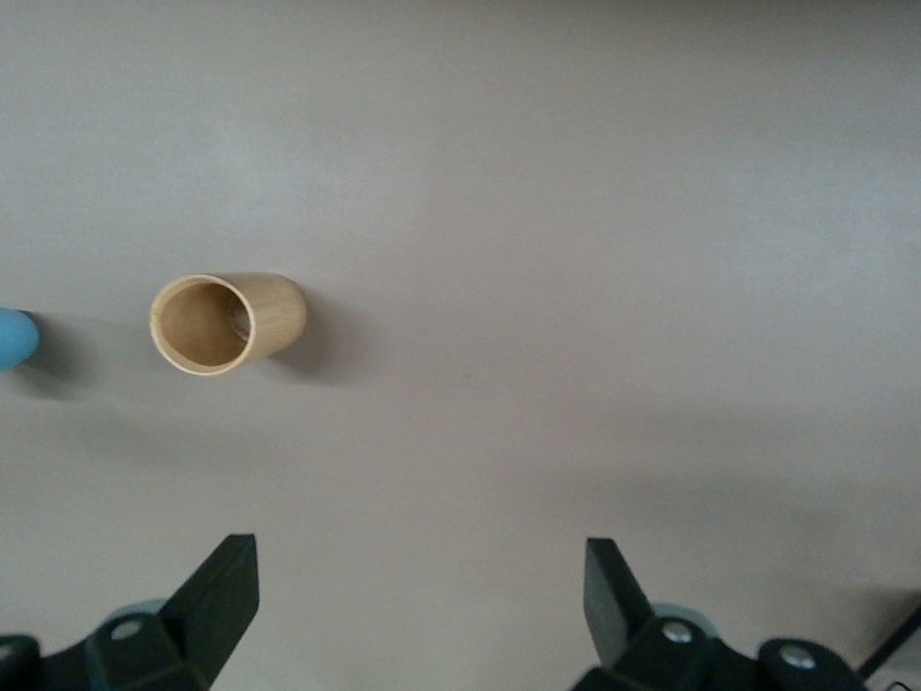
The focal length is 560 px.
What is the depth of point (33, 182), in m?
0.541
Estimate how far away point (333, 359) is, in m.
0.556
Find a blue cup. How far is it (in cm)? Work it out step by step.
Location: (20, 337)
Endpoints: (20, 311), (20, 363)
Size in the image = 363 − 311 = 52 px
Actual size ≈ 5.2 cm
Depth = focal length × actual size ÷ size in the image = 560 × 5.2 ÷ 52 = 56.0 cm
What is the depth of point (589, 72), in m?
0.502
